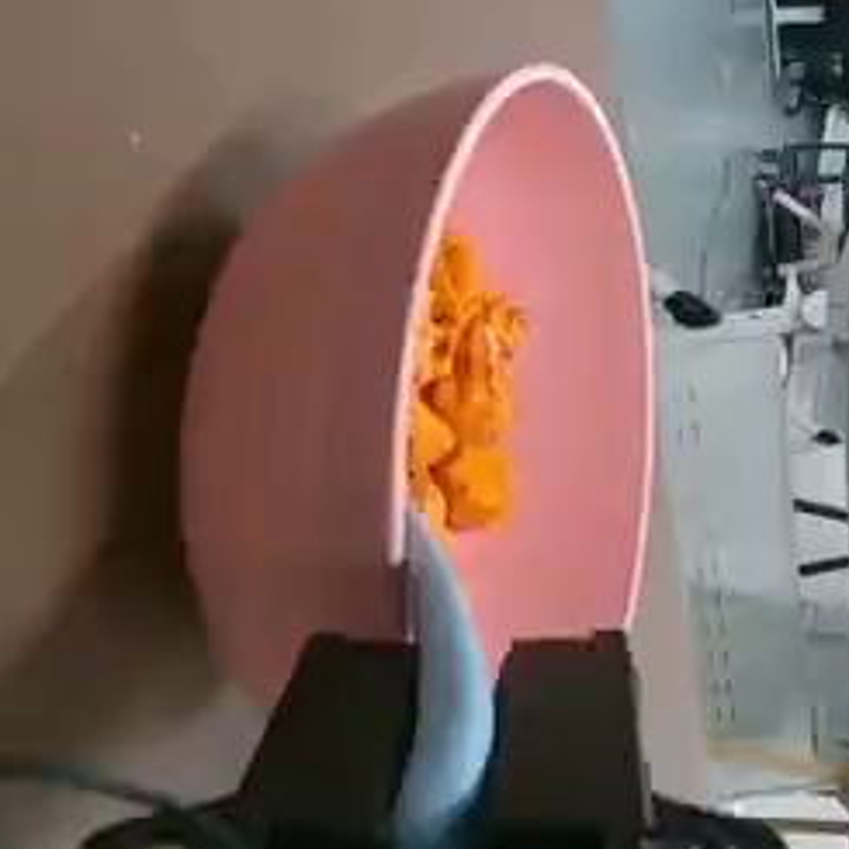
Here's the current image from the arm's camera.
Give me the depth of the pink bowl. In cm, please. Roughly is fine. 18
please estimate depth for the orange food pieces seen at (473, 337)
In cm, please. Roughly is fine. 28
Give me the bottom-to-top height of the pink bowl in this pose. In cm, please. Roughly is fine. 6
